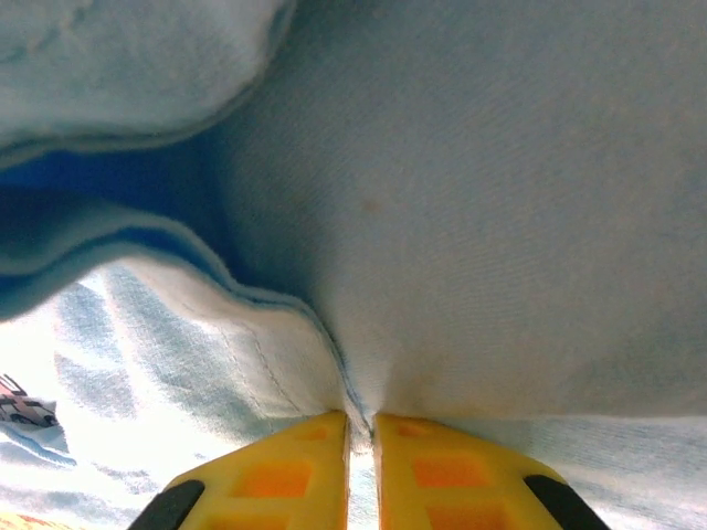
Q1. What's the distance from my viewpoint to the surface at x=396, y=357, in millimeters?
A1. 76 millimeters or so.

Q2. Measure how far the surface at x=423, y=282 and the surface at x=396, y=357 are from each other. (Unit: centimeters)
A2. About 1.8 centimeters, straight-line.

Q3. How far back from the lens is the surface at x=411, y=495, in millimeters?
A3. I'd estimate 59 millimeters.

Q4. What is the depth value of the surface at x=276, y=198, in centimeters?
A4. About 6.2 centimeters from the camera.

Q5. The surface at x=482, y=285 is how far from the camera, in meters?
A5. Around 0.062 meters.

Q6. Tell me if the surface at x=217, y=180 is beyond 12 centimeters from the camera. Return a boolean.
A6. False

